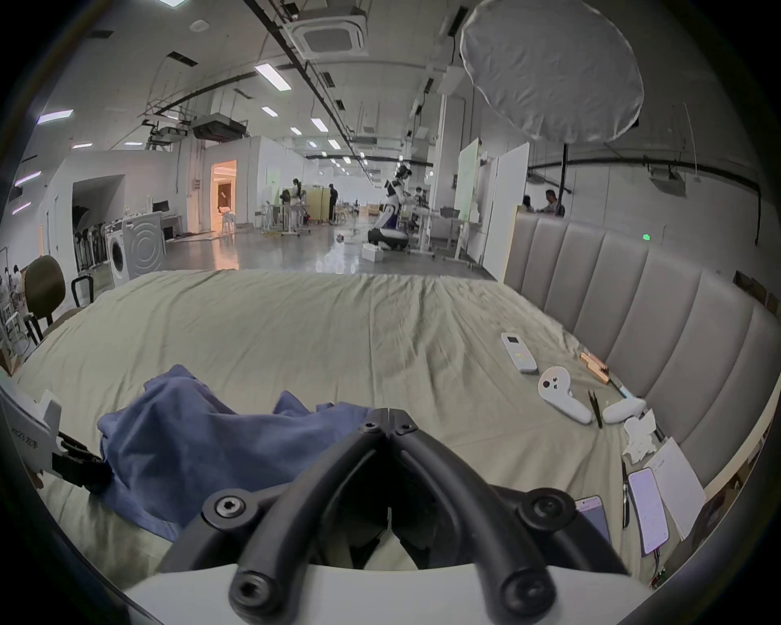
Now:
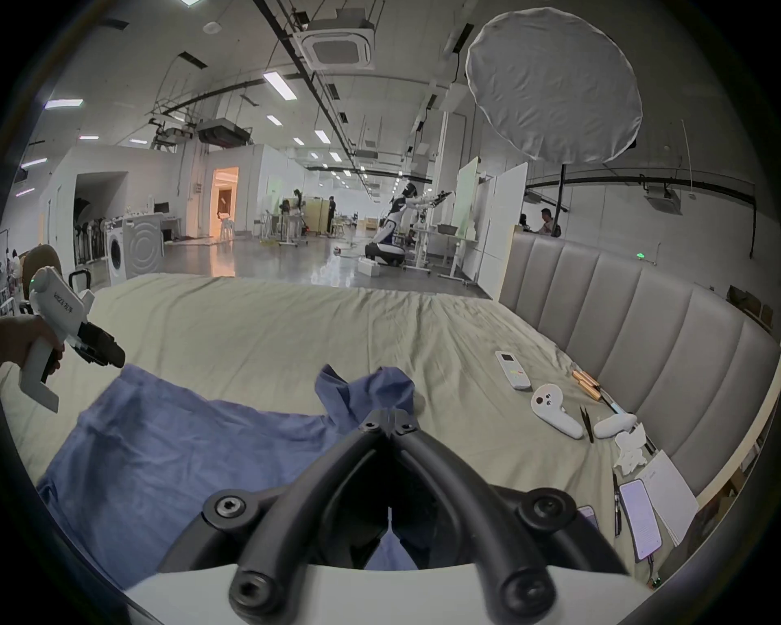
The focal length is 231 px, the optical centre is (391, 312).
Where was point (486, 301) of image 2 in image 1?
[491, 283]
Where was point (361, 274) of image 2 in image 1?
[364, 260]
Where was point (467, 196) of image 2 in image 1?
[469, 179]
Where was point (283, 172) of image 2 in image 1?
[281, 163]
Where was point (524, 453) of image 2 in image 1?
[530, 440]
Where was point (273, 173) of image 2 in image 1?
[272, 164]
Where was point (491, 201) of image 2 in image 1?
[493, 182]
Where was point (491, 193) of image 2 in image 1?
[494, 175]
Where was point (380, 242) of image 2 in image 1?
[382, 227]
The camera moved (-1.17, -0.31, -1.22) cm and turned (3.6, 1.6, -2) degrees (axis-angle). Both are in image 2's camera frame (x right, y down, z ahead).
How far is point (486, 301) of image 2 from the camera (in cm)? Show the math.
Match in image 1: (491, 283)
Lens distortion: small
Corrected for the turn = (491, 283) rotated by (-3.6, -1.6, 2) degrees = (484, 301)
Parallax in x = 484 - 486 = -2 px, too small to triangulate
Depth by eye ≈ 101.3 cm
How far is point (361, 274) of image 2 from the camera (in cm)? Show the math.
Match in image 1: (364, 260)
Lens distortion: small
Corrected for the turn = (364, 260) rotated by (-3.6, -1.6, 2) degrees = (359, 274)
Parallax in x = 359 - 361 = -2 px, too small to triangulate
Depth by eye ≈ 327.3 cm
